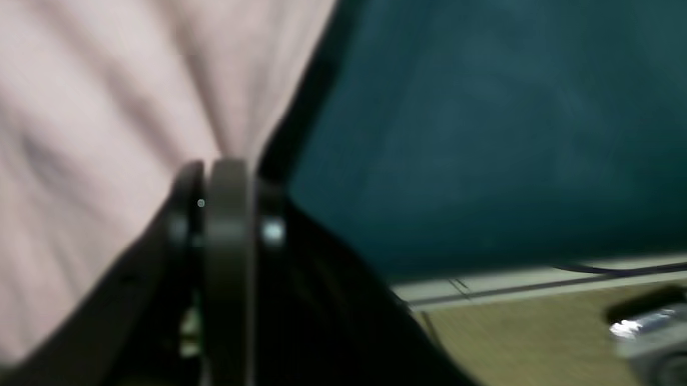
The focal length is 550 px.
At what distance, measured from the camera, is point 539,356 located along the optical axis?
852 mm

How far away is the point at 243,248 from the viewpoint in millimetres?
91

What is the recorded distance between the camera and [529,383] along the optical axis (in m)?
0.853

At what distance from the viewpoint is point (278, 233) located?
0.093 m

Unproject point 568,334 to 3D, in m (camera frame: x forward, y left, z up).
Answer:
(0.841, -0.312, -0.204)

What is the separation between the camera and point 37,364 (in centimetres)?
6.0

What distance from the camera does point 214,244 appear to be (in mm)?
90

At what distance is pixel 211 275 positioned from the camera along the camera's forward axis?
9.0cm

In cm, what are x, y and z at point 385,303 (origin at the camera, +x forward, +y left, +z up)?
(8.0, -0.6, -1.6)

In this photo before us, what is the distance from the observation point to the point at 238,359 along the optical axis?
9.4 centimetres

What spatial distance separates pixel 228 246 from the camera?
0.090 m
